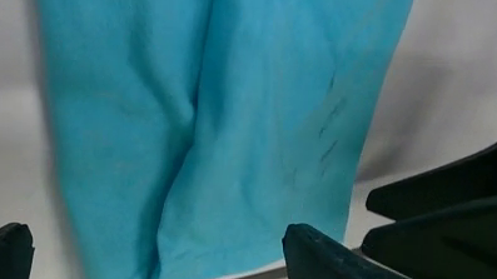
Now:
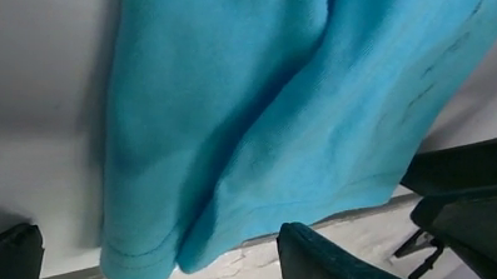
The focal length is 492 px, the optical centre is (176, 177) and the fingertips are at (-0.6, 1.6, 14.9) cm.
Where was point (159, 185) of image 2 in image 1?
[111, 239]
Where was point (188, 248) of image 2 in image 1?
out of view
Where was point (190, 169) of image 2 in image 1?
[139, 230]
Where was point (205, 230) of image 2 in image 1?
[158, 271]
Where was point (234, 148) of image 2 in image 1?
[162, 208]
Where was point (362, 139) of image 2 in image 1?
[274, 190]
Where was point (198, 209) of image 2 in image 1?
[153, 259]
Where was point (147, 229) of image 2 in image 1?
[108, 270]
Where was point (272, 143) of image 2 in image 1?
[186, 198]
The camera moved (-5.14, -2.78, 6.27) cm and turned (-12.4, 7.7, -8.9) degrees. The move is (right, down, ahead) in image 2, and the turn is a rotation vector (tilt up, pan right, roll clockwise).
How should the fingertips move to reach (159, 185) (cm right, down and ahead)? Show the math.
Same point in image 1: (111, 239)
Lens distortion: small
Without the rotation = (111, 239) rotated by (12.4, -7.7, 8.9) degrees = (42, 116)
Parallax in x = 42 - 159 = -117 px
Pixels from centre = 42 - 176 = -134 px
Depth = (focal length × move right - pixels from centre × move ahead) / parallax = (492 × (-5.14) - (-134) × 6.27) / (-117) = (-2528.88 - (-840.18)) / (-117) = -1688.7 / (-117) = 14.4 cm
Right of the camera = (x - centre x) × depth / focal length = (159 - 176) × 14.4 / 492 = -0.5 cm
Down from the camera = (y - centre y) × depth / focal length = (185 - 177) × 14.4 / 492 = 0.2 cm
Offset = (right, down, depth) - fingertips = (-0.5, 0.2, 14.4) - (-0.6, 1.6, 14.9) = (0.1, -1.4, -0.5) cm
If I closed now, would that point be between the fingertips? maybe
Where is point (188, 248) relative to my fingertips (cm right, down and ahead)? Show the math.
Same point in image 1: out of view, so can't triangulate
Estimated depth ≈ 17.1 cm
Right of the camera = (x - centre x) × depth / focal length = (188 - 176) × 17.1 / 492 = 0.4 cm
Down from the camera = (y - centre y) × depth / focal length = (248 - 177) × 17.1 / 492 = 2.5 cm
Offset = (right, down, depth) - fingertips = (0.4, 2.5, 17.1) - (-0.6, 1.6, 14.9) = (1.0, 0.9, 2.2) cm
If I closed now, would that point be between the fingertips? no
